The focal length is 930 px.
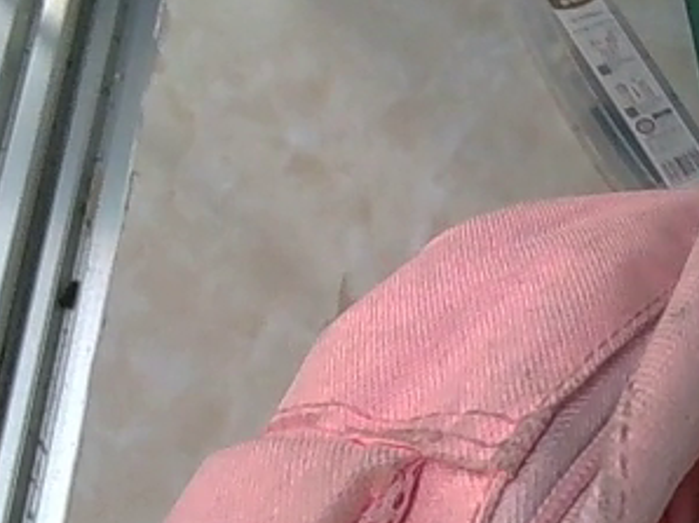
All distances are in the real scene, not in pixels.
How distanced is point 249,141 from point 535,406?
28.2cm

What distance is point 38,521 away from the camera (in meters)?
0.31

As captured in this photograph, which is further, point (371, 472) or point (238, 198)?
point (238, 198)

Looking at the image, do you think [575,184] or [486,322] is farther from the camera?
[575,184]

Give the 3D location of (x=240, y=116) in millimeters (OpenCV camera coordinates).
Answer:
(-41, -56, 379)

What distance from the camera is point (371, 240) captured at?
360 millimetres

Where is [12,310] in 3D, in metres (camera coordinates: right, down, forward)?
(-0.117, 0.018, 0.339)

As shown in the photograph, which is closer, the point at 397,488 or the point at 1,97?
the point at 397,488

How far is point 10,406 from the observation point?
0.33m

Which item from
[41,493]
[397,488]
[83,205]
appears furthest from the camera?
[83,205]

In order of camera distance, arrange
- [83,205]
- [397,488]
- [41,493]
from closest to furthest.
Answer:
1. [397,488]
2. [41,493]
3. [83,205]

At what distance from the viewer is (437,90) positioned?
0.39 metres

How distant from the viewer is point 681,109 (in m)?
0.38

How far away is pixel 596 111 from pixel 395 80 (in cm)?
8.4

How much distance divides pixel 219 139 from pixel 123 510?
0.479 ft

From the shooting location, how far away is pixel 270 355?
1.106 ft

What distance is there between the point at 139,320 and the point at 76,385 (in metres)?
0.03

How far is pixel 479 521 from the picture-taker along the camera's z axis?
0.326 feet

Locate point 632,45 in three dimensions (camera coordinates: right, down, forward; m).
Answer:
(0.120, -0.091, 0.390)

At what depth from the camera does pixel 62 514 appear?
30.8 centimetres

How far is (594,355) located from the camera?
0.11 m

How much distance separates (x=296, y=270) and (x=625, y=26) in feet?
0.58

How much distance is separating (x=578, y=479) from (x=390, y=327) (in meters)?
0.04
